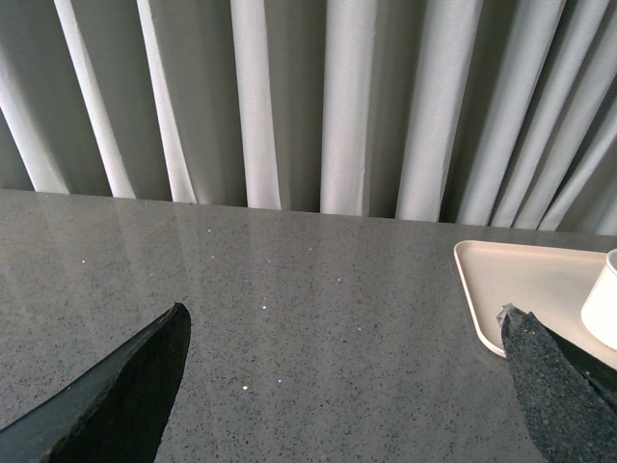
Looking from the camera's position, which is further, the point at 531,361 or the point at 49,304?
the point at 49,304

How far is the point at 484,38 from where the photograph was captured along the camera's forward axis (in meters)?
0.515

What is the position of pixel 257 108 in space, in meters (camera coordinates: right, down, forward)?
(-0.074, -0.192, 0.574)

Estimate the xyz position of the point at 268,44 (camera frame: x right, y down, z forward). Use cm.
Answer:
(-5.3, -25.9, 51.5)

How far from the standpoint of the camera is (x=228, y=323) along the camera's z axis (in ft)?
1.437

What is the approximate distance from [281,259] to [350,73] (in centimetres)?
27.6

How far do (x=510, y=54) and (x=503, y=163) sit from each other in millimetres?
152

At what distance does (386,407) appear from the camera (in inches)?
13.73

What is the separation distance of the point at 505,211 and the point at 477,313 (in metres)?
0.250

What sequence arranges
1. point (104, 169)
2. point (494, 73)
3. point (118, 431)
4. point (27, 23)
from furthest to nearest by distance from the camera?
1. point (104, 169)
2. point (27, 23)
3. point (494, 73)
4. point (118, 431)

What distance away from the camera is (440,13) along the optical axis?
486 mm

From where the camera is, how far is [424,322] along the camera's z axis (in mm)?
443

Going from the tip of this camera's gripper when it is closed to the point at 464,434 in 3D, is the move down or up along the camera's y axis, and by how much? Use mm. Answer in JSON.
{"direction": "down", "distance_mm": 148}

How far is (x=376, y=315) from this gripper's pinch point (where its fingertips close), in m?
0.364

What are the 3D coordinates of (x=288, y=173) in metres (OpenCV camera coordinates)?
(-0.032, -0.110, 0.658)

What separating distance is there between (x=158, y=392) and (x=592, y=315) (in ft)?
1.561

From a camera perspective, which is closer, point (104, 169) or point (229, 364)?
point (229, 364)

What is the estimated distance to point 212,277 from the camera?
20.19 inches

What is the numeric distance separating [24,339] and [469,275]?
1.779 ft

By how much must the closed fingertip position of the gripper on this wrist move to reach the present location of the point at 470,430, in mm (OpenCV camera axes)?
(132, 146, 228)

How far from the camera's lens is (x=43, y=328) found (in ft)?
1.407

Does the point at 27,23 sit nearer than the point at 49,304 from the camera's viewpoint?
No

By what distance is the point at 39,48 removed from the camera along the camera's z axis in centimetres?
60.8

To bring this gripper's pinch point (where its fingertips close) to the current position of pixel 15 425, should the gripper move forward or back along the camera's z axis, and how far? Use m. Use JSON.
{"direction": "back", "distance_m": 0.041}

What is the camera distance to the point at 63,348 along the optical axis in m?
0.404

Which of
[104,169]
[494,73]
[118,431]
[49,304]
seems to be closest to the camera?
[118,431]

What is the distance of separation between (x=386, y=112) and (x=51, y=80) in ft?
1.824
